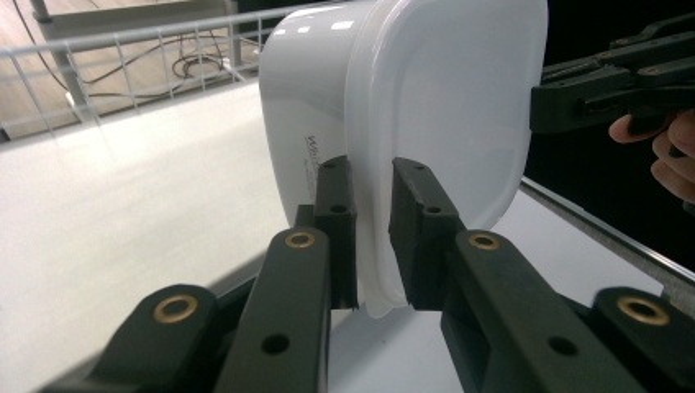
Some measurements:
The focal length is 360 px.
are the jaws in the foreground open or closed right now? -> They're partly open, with a gap between the two fingertips.
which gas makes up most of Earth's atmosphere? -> Nitrogen
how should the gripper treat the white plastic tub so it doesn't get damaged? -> Hold it with a firm but moderate grip so the plastic doesn't slip or get crushed.
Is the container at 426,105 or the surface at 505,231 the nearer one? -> the container at 426,105
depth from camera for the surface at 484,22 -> 15.0 cm
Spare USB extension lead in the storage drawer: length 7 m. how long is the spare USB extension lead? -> 7 m
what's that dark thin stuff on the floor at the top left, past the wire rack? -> It looks like loose black cables lying on the floor.
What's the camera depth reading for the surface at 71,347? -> 14.0 cm
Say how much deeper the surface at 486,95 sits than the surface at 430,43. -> 4.1 cm
